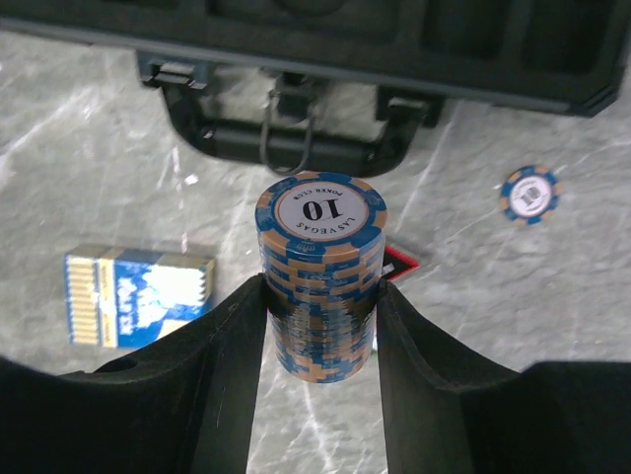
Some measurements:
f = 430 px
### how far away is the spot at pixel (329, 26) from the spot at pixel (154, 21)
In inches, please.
Roughly 3 inches.

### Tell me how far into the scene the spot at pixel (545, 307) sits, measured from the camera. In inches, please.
Depth: 12 inches.

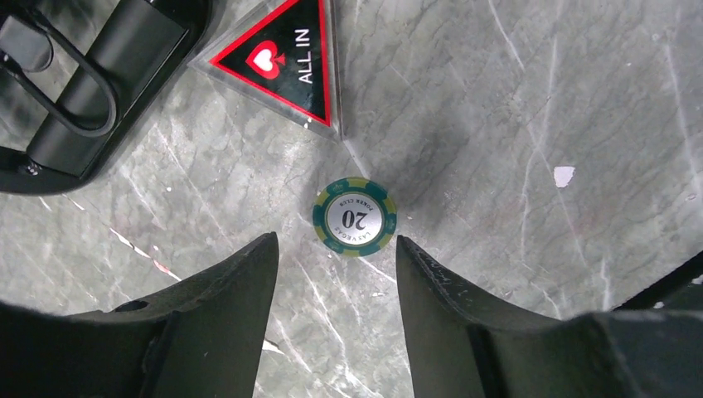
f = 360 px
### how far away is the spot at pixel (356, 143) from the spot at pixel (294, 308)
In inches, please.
Roughly 4 inches.

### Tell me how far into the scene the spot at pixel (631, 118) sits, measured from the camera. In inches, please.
Depth: 6 inches.

